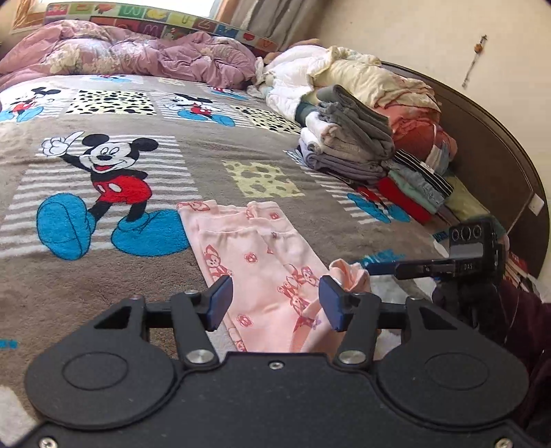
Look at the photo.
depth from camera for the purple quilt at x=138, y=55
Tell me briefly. The depth is 981 mm.
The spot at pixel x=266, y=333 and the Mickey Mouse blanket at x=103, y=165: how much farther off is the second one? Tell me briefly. Around 111 mm, I think.
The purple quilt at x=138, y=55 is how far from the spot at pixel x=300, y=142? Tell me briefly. That's roughly 1029 mm.
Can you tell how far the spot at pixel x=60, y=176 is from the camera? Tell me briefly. It's roughly 282 mm from the lens.
